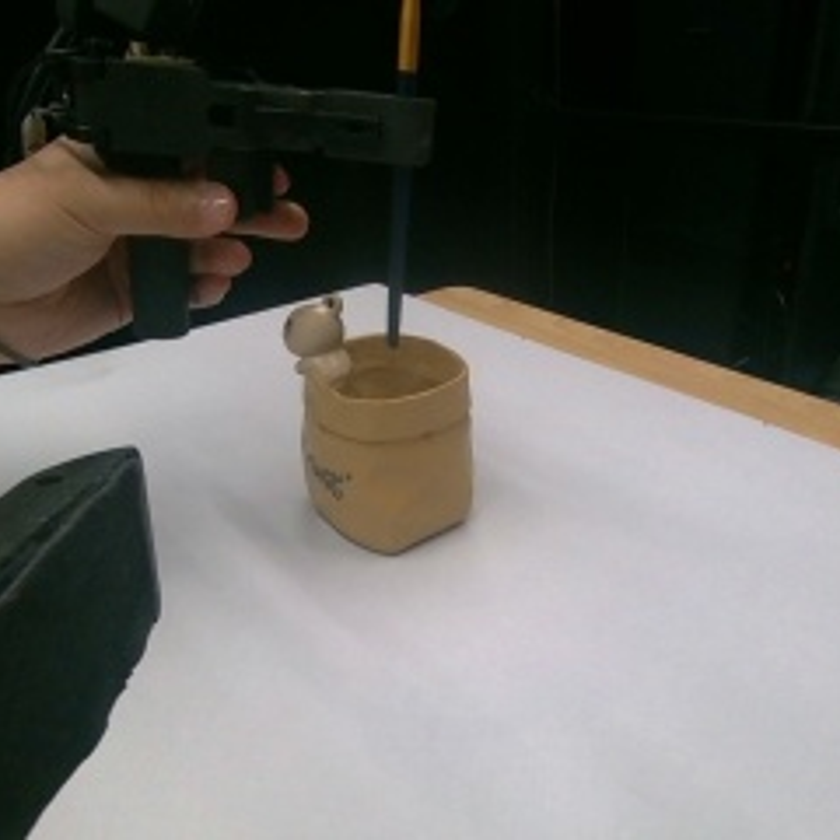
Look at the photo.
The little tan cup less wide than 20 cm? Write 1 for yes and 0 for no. 1
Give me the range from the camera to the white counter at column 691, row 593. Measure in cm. 31.3 cm
